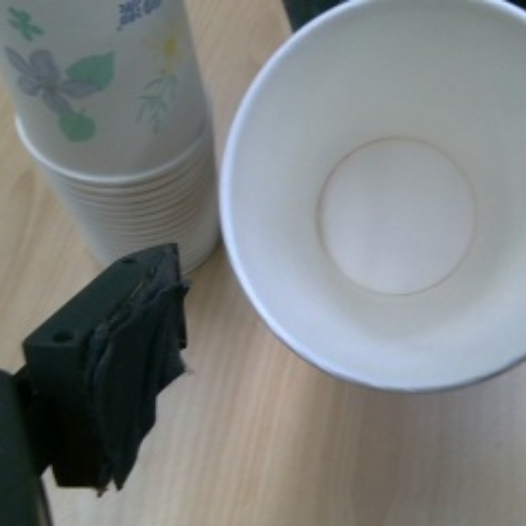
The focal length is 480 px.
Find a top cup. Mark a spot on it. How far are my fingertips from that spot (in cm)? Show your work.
Where the fingertips would meet: at (366, 294), depth: about 11.4 cm
Top cup: at (95, 58), depth: about 13.2 cm
Ahead = object depth - fingertip depth = 13.2 - 11.4 = 1.8 cm
Right of the fingertips: about -7.4 cm
Down from the fingertips: about -6.4 cm
Distance = sqrt(ahead^2 + right^2 + down^2) = sqrt(1.8^2 + (-7.4)^2 + (-6.4)^2) = 9.9 cm
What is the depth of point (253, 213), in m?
0.090
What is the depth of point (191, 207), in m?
0.212
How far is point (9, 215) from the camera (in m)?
0.258
